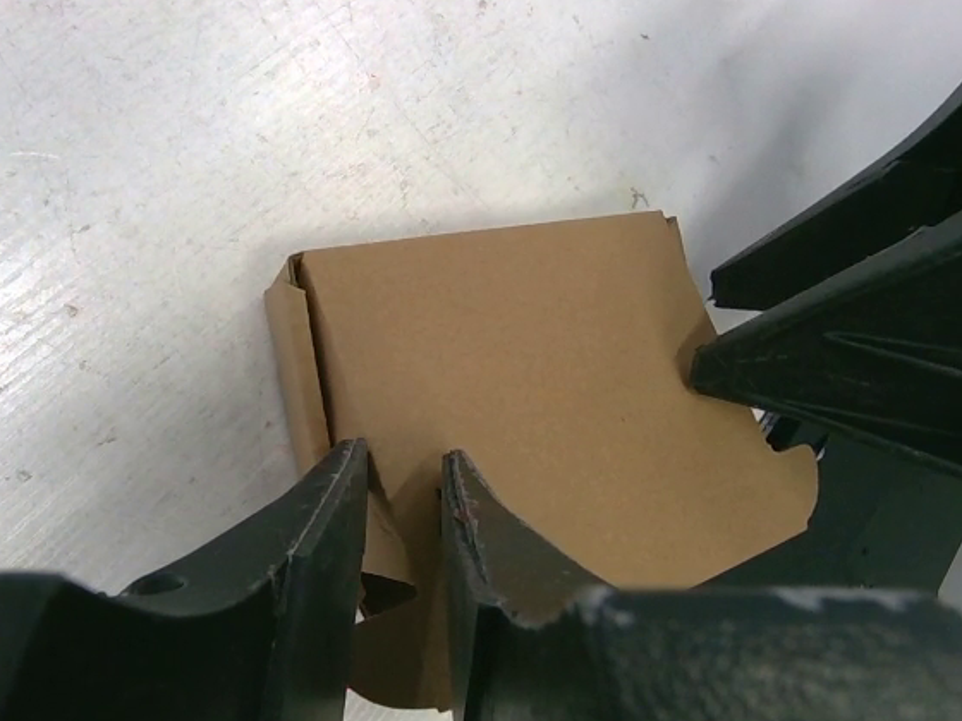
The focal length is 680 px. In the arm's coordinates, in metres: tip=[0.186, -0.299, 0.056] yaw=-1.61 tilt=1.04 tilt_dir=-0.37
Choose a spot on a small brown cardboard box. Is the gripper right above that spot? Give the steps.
Small brown cardboard box: at (528, 349)
Where the gripper would land: (401, 461)
Error right in the picture: about 0.037 m
Error up in the picture: about 0.027 m
Picture right, in the arm's axes = (cos(yaw), sin(yaw)) = (cos(-1.61), sin(-1.61)) = (-0.039, -0.999)
Picture up, in the arm's axes = (-sin(yaw), cos(yaw)) = (0.999, -0.039)
Move = error right * picture right + error up * picture up = 0.037 * (-0.039, -0.999) + 0.027 * (0.999, -0.039) = (0.026, -0.038) m
New position = tip + move = (0.186, -0.299) + (0.026, -0.038) = (0.212, -0.337) m
Length of the move = sqrt(0.026^2 + (-0.038)^2) = 0.046 m
Lined up (within 0.02 m)? 0.046 >= 0.02, so no
